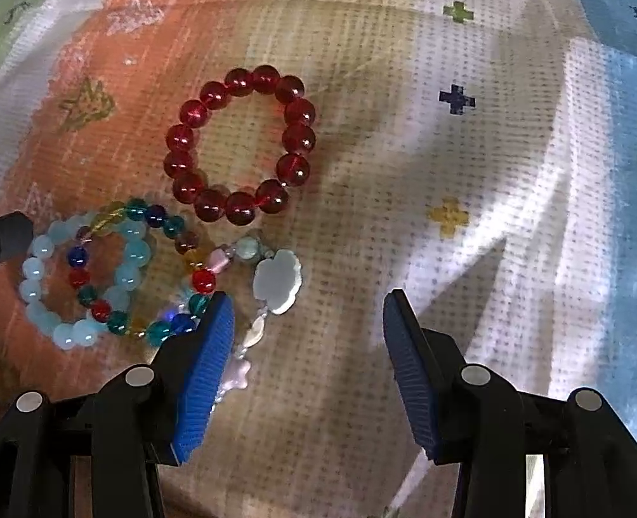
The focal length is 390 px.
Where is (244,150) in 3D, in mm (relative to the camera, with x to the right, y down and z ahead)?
(-31, -46, 159)

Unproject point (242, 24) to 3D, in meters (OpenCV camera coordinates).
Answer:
(-0.040, -0.121, 0.174)

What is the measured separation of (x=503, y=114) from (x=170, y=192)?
150mm

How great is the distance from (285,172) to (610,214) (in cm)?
14.3

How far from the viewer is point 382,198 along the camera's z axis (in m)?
0.147

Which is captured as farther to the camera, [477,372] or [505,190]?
[505,190]

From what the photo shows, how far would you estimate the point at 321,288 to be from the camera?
0.143 m

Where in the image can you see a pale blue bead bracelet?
(30, 289)

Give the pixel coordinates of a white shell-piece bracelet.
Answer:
(275, 279)

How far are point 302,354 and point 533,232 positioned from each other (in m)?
0.101

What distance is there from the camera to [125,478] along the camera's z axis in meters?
0.053

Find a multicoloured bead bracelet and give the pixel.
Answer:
(151, 263)

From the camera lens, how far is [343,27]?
0.544 ft

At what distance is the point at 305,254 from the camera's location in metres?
0.147

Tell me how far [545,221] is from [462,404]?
0.098 meters

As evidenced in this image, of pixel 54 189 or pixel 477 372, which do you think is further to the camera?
pixel 54 189

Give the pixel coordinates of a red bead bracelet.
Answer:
(239, 143)

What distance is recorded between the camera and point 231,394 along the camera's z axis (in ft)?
0.452

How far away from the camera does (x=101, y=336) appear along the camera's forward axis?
0.477 feet

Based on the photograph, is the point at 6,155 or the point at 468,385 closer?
the point at 468,385

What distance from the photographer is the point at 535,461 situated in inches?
4.69
